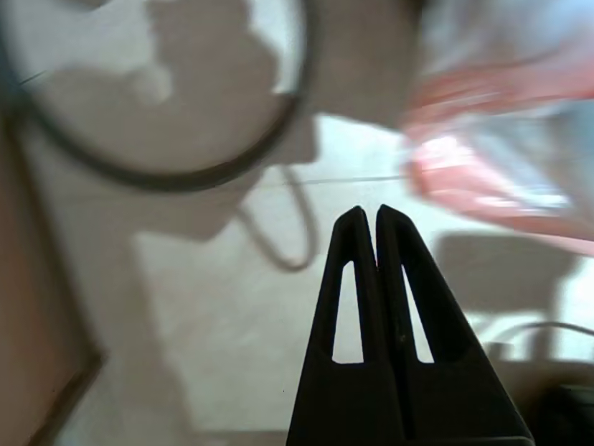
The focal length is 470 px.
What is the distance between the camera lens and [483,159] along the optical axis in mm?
336

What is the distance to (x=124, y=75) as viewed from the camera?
39.6cm

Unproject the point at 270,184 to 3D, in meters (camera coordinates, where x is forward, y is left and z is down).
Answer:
(0.424, 0.023, -0.034)

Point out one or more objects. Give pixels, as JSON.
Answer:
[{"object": "new bag", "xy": [588, 123]}]

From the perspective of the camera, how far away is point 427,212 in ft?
1.354

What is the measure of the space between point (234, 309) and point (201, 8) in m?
0.271

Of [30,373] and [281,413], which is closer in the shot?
[30,373]

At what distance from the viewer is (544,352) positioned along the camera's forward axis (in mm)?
459

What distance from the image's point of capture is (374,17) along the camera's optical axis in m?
0.369

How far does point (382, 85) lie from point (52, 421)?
41.2 cm

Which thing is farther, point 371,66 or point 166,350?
point 166,350

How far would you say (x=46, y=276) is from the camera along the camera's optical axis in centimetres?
42.7

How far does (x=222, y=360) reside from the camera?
0.498 meters

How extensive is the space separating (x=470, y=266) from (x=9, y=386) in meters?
0.402

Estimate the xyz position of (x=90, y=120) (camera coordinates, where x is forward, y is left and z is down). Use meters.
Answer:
(0.410, 0.172, -0.086)

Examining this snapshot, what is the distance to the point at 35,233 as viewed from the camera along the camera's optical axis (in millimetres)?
413

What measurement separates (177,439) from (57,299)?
224mm
